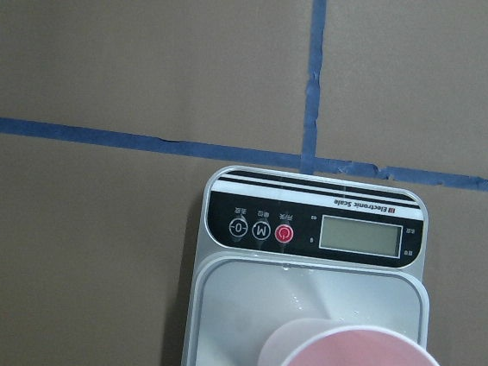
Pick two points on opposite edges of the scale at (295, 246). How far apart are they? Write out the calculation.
Physical size ≈ 14.7 cm
Edge pixels: (192, 287), (428, 319)
Size in pixels = √((428 - 192)² + (319 - 287)²) = 238 px
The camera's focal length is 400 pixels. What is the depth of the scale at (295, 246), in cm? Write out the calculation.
Distance from the camera = focal length · physical size / size in pixels = 400 · 14.7 / 238 = 24.7 cm
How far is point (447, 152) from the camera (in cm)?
29.0
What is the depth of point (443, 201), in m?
0.289
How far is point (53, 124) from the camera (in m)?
0.259
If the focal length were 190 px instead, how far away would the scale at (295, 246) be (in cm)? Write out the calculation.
Distance from the camera = focal length · physical size / size in pixels = 190 · 14.7 / 238 = 11.7 cm
